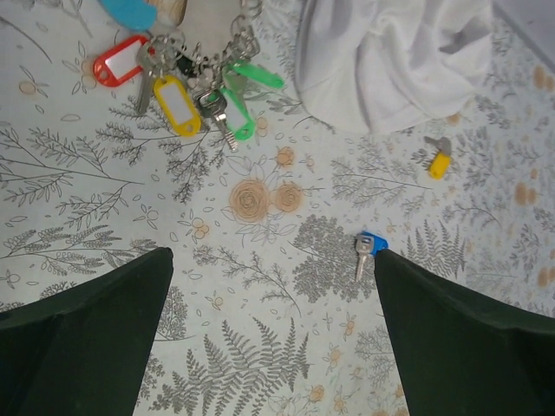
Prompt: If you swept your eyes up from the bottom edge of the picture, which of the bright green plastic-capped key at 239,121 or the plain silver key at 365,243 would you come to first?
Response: The plain silver key

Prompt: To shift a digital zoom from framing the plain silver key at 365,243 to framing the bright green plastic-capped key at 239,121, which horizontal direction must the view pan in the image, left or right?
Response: Left

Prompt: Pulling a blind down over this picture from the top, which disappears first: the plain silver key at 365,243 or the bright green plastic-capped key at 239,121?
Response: The bright green plastic-capped key

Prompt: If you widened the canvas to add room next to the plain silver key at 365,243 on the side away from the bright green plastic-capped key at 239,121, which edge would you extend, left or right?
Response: Right

